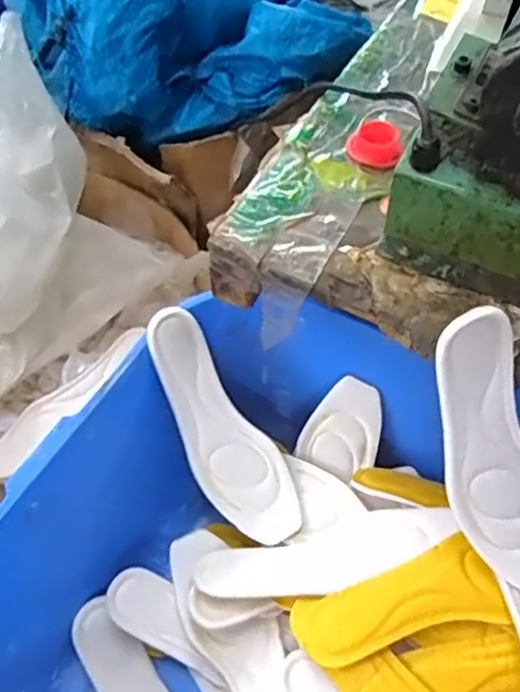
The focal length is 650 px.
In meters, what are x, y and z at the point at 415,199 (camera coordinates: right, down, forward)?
(0.116, -0.109, 0.480)

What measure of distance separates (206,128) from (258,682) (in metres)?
0.70

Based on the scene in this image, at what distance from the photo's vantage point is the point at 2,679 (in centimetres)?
54.7

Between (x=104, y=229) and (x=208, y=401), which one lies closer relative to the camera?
(x=208, y=401)

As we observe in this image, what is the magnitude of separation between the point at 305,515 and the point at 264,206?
0.963 ft

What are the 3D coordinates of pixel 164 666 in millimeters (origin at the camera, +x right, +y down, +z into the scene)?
(-88, 297, 609)

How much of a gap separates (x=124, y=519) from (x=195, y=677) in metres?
0.16

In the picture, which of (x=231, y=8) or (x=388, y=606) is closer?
(x=388, y=606)

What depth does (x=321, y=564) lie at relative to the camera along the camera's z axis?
1.932 feet

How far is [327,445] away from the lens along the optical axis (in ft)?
2.15

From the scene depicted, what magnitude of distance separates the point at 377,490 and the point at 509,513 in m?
0.13

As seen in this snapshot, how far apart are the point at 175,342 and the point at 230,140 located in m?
0.35

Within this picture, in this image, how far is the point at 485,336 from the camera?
1.420ft

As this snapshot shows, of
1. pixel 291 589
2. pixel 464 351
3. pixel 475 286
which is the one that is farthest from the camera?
pixel 291 589

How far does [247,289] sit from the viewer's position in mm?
553

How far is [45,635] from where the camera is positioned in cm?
58.7

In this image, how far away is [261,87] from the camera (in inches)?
35.47

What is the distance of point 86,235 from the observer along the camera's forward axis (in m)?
0.85

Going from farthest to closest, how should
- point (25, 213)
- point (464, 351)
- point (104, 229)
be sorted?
point (104, 229) → point (25, 213) → point (464, 351)

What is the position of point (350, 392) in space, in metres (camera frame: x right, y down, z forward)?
(0.091, 0.046, 0.649)

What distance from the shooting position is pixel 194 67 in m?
0.92

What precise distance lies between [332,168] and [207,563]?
37.6cm
